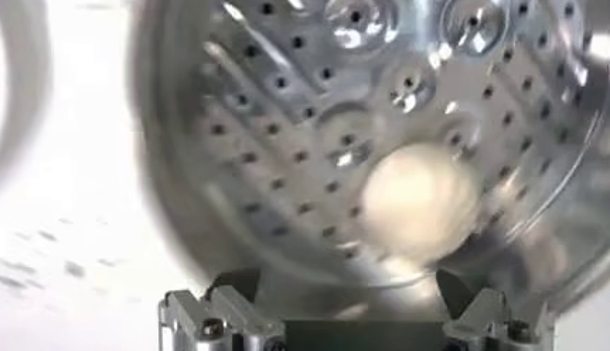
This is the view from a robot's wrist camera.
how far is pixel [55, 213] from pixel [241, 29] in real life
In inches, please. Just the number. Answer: 11.1
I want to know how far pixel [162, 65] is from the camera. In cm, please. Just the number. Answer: 21.8
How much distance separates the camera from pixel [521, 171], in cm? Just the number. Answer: 30.9
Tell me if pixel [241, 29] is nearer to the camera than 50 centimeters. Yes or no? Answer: yes
